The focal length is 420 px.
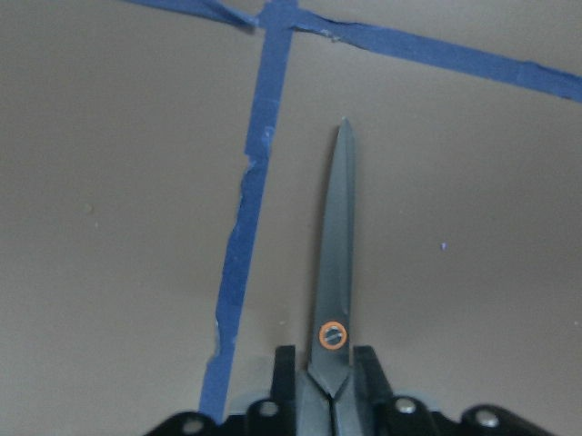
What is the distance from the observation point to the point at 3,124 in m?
0.148

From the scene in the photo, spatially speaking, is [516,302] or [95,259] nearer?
[95,259]

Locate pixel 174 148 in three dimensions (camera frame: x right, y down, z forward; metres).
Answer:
(-0.044, -0.026, 0.156)

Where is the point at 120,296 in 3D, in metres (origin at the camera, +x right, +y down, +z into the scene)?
(-0.065, 0.029, 0.159)

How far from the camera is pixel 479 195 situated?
171 millimetres

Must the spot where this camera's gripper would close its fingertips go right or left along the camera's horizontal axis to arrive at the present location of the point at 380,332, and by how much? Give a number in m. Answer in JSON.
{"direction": "right", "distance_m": 0.024}

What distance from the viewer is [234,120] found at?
0.157 metres

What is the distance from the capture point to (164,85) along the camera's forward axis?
6.03 inches

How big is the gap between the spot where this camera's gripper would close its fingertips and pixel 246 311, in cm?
3.7

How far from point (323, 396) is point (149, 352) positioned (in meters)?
0.068

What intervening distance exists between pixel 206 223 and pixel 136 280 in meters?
0.034

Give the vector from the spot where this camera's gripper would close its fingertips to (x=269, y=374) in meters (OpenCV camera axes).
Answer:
(-0.021, 0.004, 0.008)

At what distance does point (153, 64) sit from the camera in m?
0.152

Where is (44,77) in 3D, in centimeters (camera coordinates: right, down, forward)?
(-8.7, -5.0, 14.8)

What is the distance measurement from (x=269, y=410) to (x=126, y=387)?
78mm

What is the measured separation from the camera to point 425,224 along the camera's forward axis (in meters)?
0.170

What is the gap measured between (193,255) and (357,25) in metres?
0.107

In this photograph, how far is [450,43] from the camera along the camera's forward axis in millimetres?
164

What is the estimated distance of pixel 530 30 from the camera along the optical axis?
0.167m

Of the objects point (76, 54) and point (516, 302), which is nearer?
point (76, 54)

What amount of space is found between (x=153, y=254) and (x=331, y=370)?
7.9 cm

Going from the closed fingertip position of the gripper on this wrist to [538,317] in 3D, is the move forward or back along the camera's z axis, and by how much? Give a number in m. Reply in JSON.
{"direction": "forward", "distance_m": 0.019}

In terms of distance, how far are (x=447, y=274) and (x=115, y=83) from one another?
14.7cm

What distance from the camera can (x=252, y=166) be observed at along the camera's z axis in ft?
0.523
